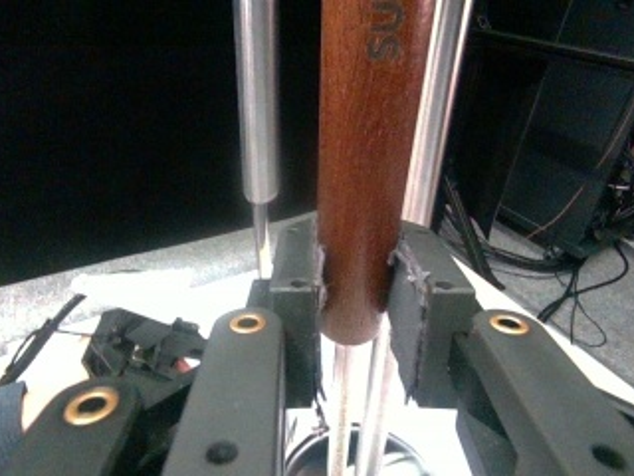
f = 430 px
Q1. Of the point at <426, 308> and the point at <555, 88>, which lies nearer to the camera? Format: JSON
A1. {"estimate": "point at <426, 308>"}

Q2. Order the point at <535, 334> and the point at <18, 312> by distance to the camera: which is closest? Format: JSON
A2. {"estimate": "point at <535, 334>"}

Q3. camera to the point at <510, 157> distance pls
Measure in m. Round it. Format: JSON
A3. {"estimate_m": 1.4}

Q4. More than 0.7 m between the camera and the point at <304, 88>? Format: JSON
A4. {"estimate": true}

